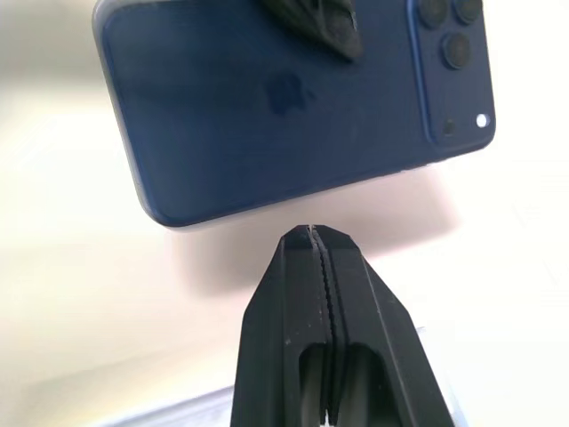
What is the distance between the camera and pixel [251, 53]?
Pixel [251, 53] sits about 10.3 centimetres away.
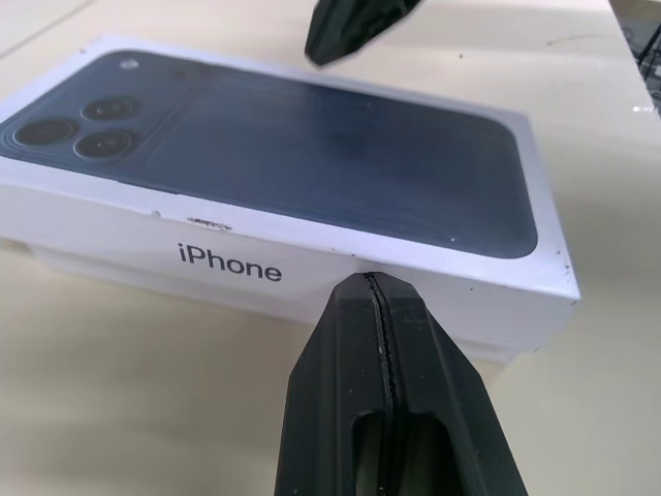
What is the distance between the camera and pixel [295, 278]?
Pixel [295, 278] sits about 10.4 centimetres away.
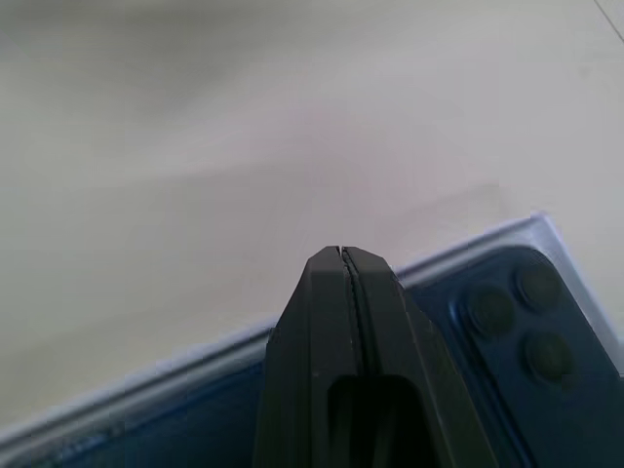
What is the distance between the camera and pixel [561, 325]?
Pixel [561, 325] sits about 10.8 centimetres away.
